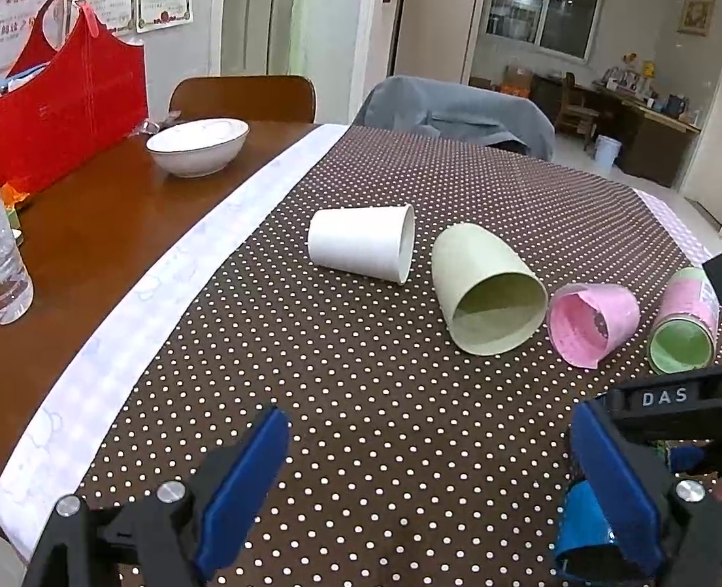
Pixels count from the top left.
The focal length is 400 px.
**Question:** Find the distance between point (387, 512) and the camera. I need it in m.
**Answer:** Its depth is about 0.204 m.

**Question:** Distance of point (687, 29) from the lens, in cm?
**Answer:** About 260.7 cm.

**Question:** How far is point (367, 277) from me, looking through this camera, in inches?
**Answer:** Approximately 15.0 in.

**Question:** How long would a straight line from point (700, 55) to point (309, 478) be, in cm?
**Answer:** My estimate is 487.8 cm.

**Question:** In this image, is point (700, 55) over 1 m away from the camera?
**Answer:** yes

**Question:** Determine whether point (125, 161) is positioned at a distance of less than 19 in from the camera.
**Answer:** no

